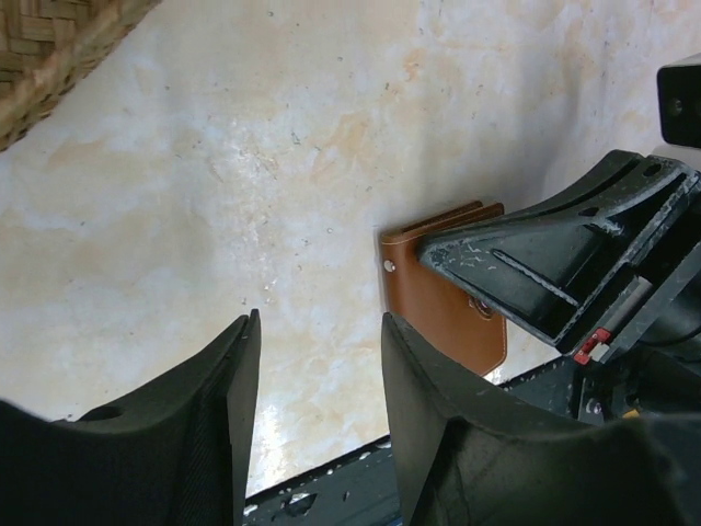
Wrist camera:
Distance (the point at (570, 92), the point at (16, 256)) (centimeters):
30.9
dist the point at (516, 172) to the point at (450, 247) (centimeters):
8.8
line length the point at (172, 99) to the point at (216, 93) (centimeters):
1.7
